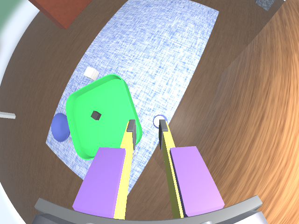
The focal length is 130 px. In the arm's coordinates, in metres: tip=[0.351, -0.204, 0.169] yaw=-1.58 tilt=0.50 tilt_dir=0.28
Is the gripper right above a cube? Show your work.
Cube: pixel (96, 115)
Spot straight below the gripper: (160, 126)
Gap right in the picture: about -0.254 m
Gap up in the picture: about 0.041 m
Picture right, in the arm's axes = (cos(yaw), sin(yaw)) = (cos(-1.58), sin(-1.58)) = (-0.009, -1.000)
Picture up, in the arm's axes = (-sin(yaw), cos(yaw)) = (1.000, -0.009)
Move = gap right * picture right + gap up * picture up = -0.254 * (-0.009, -1.000) + 0.041 * (1.000, -0.009) = (0.043, 0.254) m
New position = tip + move = (0.351, -0.204) + (0.043, 0.254) = (0.394, 0.050) m
Distance to move = sqrt(0.043^2 + 0.254^2) = 0.258 m
Lined up (within 0.02 m)? 0.258 >= 0.02, so no
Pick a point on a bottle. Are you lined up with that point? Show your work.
Bottle: pixel (157, 119)
Spot straight below the gripper: (160, 126)
Gap right in the picture: about -0.007 m
Gap up in the picture: about 0.018 m
Picture right, in the arm's axes = (cos(yaw), sin(yaw)) = (cos(-1.58), sin(-1.58)) = (-0.009, -1.000)
Picture up, in the arm's axes = (-sin(yaw), cos(yaw)) = (1.000, -0.009)
Move = gap right * picture right + gap up * picture up = -0.007 * (-0.009, -1.000) + 0.018 * (1.000, -0.009) = (0.018, 0.007) m
New position = tip + move = (0.351, -0.204) + (0.018, 0.007) = (0.369, -0.197) m
Distance to move = sqrt(0.018^2 + 0.007^2) = 0.019 m
Lined up (within 0.02 m)? 0.019 < 0.02, so yes
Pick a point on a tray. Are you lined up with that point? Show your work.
Tray: pixel (110, 120)
Spot straight below the gripper: (160, 126)
Gap right in the picture: about -0.200 m
Gap up in the picture: about 0.024 m
Picture right, in the arm's axes = (cos(yaw), sin(yaw)) = (cos(-1.58), sin(-1.58)) = (-0.009, -1.000)
Picture up, in the arm's axes = (-sin(yaw), cos(yaw)) = (1.000, -0.009)
Move = gap right * picture right + gap up * picture up = -0.200 * (-0.009, -1.000) + 0.024 * (1.000, -0.009) = (0.026, 0.200) m
New position = tip + move = (0.351, -0.204) + (0.026, 0.200) = (0.377, -0.004) m
Distance to move = sqrt(0.026^2 + 0.200^2) = 0.202 m
Lined up (within 0.02 m)? 0.202 >= 0.02, so no
